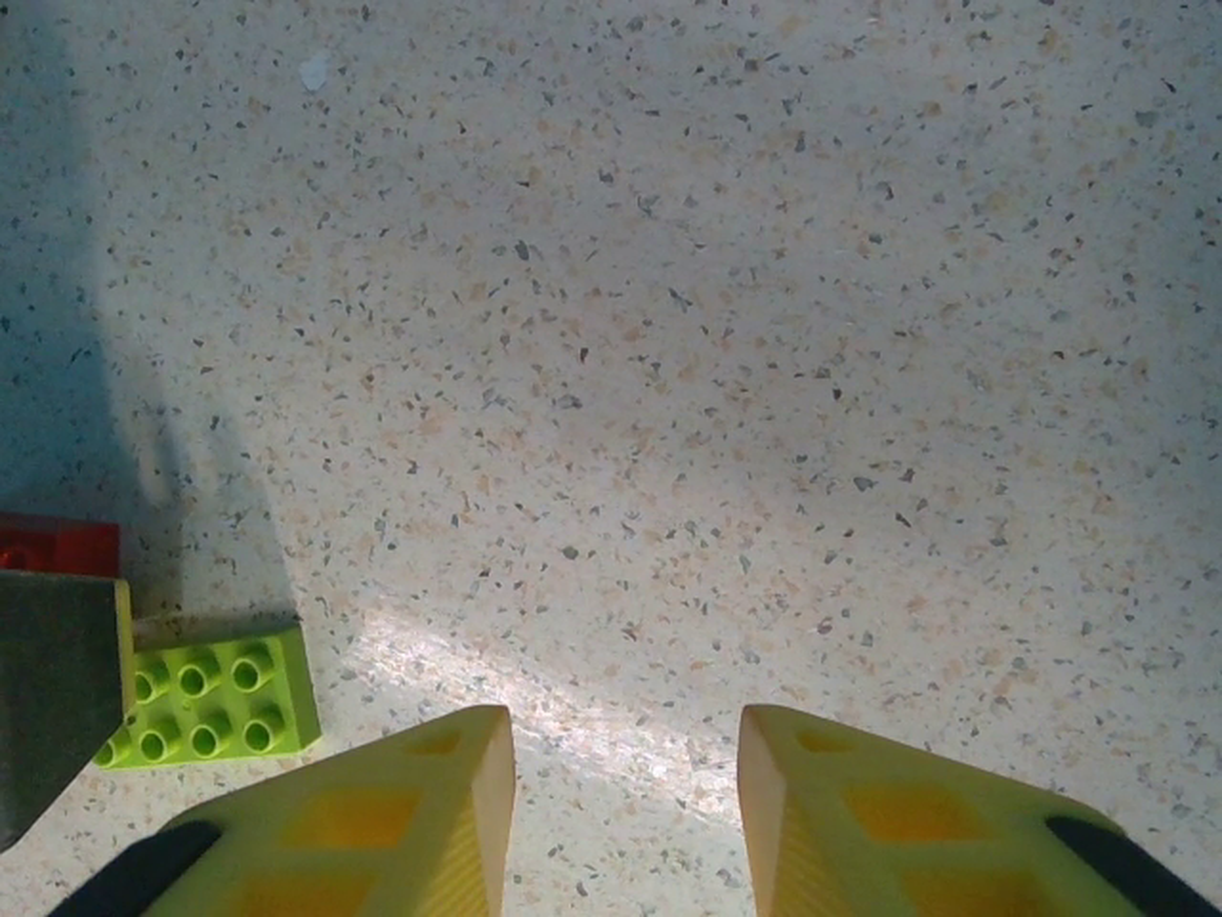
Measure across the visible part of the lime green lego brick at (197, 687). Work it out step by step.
Actual size ≈ 3.0 cm
Opposite edges: (191, 644), (209, 759)
Size in pixels = √((209 - 191)² + (759 - 644)²) = 116 px
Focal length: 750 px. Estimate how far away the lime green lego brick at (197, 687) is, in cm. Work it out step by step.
Distance = focal length × actual size / size in pixels = 750 × 3.0 / 116 = 19.4 cm
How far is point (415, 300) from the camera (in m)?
0.188
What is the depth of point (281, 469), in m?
0.198
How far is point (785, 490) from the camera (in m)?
0.173
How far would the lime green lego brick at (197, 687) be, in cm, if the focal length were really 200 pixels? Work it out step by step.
Distance = focal length × actual size / size in pixels = 200 × 3.0 / 116 = 5.2 cm
